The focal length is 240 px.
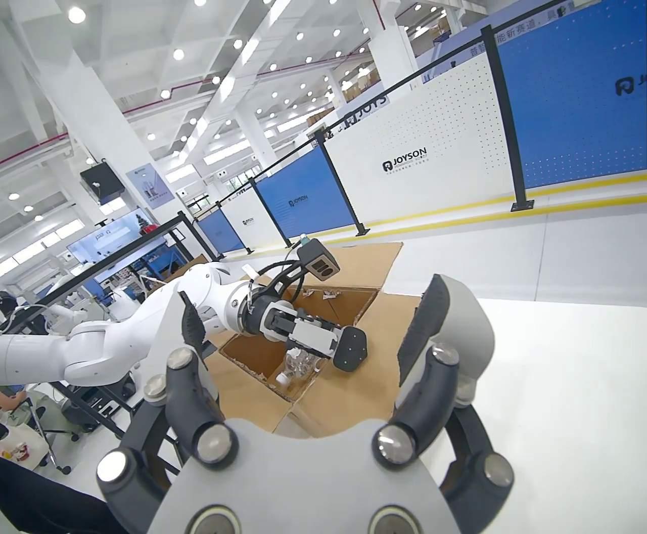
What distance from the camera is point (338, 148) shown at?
2418 millimetres

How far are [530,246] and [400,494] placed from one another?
180.8 centimetres

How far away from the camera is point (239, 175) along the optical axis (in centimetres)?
567.5

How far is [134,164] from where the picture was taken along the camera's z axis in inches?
146.38

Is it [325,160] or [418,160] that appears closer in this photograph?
[418,160]

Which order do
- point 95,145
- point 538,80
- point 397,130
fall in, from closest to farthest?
point 538,80, point 397,130, point 95,145

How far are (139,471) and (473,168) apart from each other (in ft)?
7.583

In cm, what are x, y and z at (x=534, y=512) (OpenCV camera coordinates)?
(22.9, 26.7, 23.1)

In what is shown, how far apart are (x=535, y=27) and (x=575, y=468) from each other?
79.85 inches

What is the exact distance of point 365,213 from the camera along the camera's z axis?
273.8 centimetres

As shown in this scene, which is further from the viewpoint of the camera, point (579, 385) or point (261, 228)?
point (261, 228)

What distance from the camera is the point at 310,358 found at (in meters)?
0.551

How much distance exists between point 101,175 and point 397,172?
420.1 cm

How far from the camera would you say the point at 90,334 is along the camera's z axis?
40.4 cm

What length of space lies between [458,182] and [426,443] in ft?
7.680

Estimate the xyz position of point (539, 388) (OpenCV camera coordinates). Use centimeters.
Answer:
(30.5, 17.5, 32.6)

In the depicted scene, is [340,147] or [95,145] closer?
[340,147]

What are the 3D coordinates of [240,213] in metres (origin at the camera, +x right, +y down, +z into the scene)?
(-1.330, -0.801, 3.994)

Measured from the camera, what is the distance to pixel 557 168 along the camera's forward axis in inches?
60.23

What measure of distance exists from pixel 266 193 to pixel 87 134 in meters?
2.800

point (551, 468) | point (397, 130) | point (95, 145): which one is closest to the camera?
point (551, 468)

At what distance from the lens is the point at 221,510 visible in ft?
0.159

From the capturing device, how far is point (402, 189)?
232.5 cm
